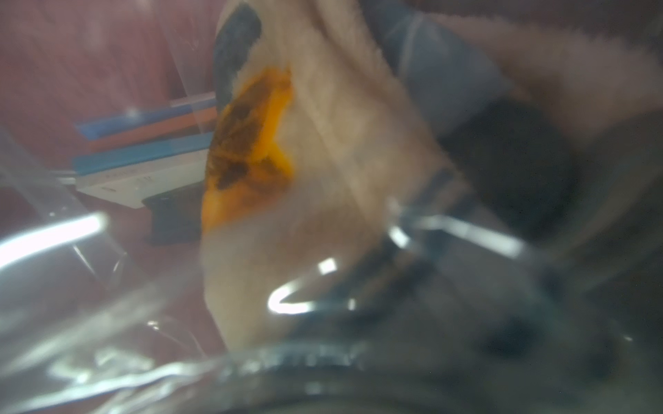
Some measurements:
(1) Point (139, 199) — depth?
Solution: approx. 0.440m
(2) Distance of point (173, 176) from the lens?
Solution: approx. 0.407m
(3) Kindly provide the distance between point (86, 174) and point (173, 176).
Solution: approx. 0.108m
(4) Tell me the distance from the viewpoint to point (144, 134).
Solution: approx. 0.377m
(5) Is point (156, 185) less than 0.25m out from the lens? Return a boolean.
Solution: false
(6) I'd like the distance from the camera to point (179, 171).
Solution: approx. 0.400m
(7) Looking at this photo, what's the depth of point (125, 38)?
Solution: approx. 0.408m
